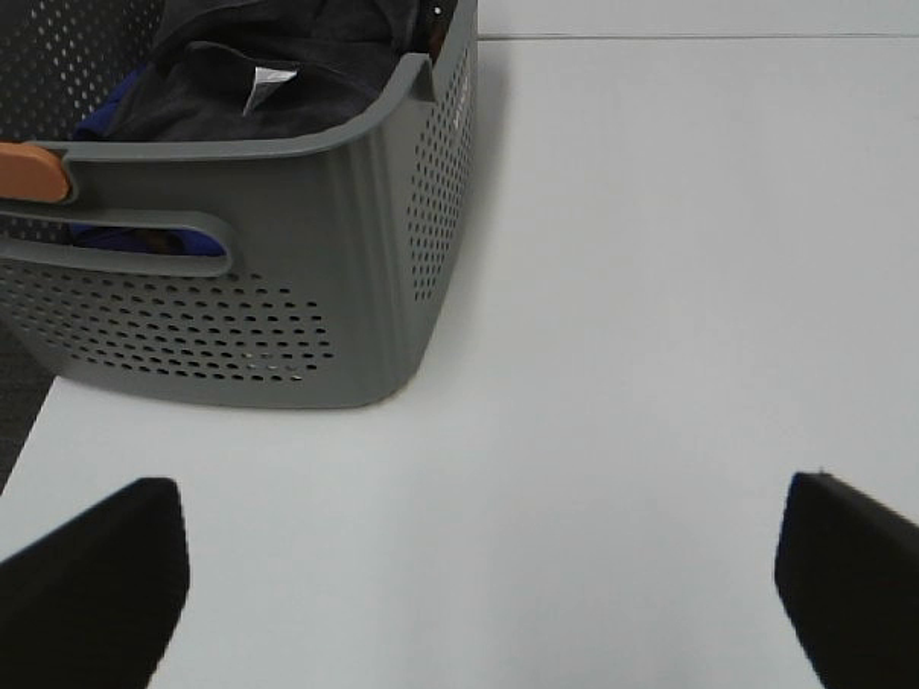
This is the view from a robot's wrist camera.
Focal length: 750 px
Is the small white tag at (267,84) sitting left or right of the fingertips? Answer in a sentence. Horizontally, the small white tag at (267,84) is offset from the gripper to the left.
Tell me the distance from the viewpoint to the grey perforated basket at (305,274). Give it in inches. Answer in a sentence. The grey perforated basket at (305,274) sits 13.2 inches from the camera.
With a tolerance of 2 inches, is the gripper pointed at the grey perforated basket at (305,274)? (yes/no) No.
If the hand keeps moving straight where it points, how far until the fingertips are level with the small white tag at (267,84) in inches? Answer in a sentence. The remaining forward travel before the fingers are even with the small white tag at (267,84) is 14.7 inches.
